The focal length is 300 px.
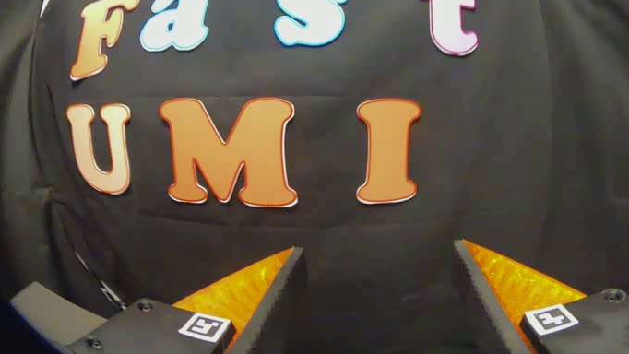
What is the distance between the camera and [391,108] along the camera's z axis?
29.29 inches

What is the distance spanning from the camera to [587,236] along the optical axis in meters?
0.61

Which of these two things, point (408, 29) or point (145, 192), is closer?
point (408, 29)

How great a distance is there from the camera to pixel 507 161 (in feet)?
2.53

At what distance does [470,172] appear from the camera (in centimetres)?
78.7

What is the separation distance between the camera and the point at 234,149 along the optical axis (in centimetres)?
76.7

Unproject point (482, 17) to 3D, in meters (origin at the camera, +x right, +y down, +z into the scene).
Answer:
(0.517, -0.566, 0.694)

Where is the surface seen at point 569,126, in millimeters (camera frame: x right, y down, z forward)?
(808, -146, 681)

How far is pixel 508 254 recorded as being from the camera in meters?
0.83

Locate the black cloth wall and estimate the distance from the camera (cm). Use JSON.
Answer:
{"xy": [610, 109], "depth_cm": 52.3}

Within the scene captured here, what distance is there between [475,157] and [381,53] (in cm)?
44.1

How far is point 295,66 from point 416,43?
347 mm

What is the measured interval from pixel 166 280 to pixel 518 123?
1.32 m

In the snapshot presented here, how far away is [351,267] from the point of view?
0.85 m

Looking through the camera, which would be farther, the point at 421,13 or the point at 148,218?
the point at 148,218

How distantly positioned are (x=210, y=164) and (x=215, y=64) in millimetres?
307

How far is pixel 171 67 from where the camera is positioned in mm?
719
